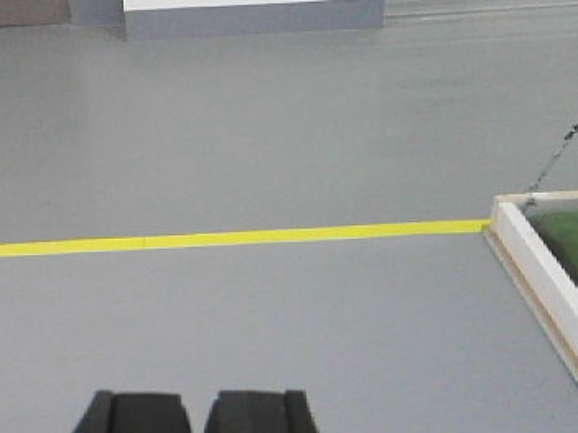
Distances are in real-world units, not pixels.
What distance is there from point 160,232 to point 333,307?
1.532ft

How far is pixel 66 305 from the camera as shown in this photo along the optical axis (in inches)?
62.04

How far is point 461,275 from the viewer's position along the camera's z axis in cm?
167.4

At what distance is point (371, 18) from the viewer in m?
3.021

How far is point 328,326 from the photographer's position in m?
1.526

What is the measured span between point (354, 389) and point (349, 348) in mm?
106

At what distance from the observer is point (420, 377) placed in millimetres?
1411

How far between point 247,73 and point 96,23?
81.6 cm

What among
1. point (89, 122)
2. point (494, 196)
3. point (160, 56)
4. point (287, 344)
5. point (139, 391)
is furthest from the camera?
point (160, 56)

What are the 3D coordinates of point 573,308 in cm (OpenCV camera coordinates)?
(47.9, 15.8, 144.0)

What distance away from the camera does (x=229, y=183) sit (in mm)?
2025

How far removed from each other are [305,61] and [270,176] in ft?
2.671

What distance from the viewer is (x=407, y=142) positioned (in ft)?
7.264

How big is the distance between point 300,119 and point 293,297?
2.822 feet

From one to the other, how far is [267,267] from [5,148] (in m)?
0.940

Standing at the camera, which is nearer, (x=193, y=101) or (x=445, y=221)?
(x=445, y=221)

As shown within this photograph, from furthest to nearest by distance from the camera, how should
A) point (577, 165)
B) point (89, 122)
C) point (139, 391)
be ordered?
point (89, 122), point (577, 165), point (139, 391)

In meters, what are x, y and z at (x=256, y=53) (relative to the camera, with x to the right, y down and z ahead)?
(-0.116, -0.560, 2.817)

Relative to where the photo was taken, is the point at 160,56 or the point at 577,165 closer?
the point at 577,165

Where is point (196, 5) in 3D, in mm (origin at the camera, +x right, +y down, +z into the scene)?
(-333, -757, 2928)

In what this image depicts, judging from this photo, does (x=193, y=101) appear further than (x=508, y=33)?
No

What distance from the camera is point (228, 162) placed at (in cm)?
212.5

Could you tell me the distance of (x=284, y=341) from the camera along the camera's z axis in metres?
1.491
